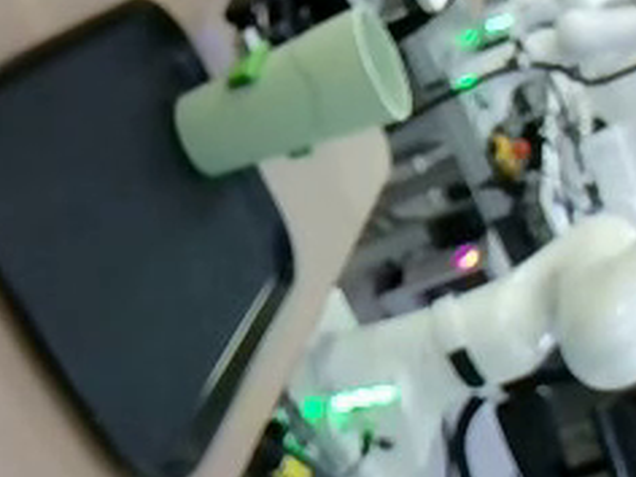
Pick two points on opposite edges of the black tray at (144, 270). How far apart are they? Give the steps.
Actual size ≈ 26.3 cm
Opposite edges: (33, 49), (222, 412)
Size in pixels = √((222 − 33)² + (412 − 49)²) = 409 px
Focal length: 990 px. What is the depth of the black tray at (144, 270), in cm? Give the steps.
Distance = focal length × actual size / size in pixels = 990 × 26.3 / 409 = 63.7 cm
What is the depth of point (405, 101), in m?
0.728
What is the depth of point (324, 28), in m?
0.683
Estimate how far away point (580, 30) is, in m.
2.401
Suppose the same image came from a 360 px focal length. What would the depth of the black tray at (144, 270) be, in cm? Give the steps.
Distance = focal length × actual size / size in pixels = 360 × 26.3 / 409 = 23.1 cm
